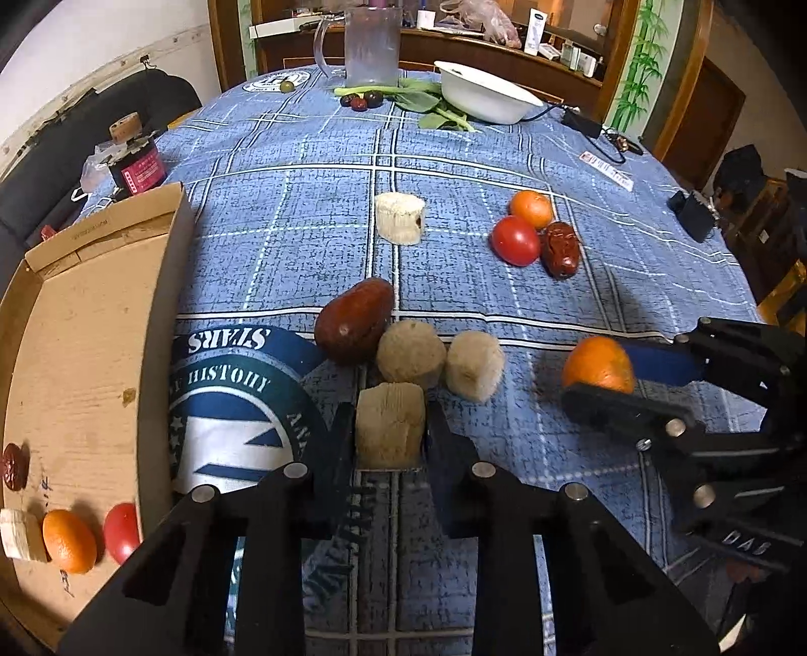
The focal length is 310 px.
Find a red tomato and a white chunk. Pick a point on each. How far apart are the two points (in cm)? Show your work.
Red tomato: at (514, 240), depth: about 17.3 cm
White chunk: at (399, 213), depth: about 17.3 cm
Offset across the image: about 7.2 cm
Depth offset = 17.3 - 17.3 = 0.0 cm
Total distance = sqrt(offset across the image^2 + depth offset^2) = sqrt(7.2^2 + 0.0^2) = 7.2 cm
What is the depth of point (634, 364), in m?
0.11
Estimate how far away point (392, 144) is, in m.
0.26
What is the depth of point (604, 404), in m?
0.09
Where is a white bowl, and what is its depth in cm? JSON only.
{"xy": [485, 96], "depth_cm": 27.4}
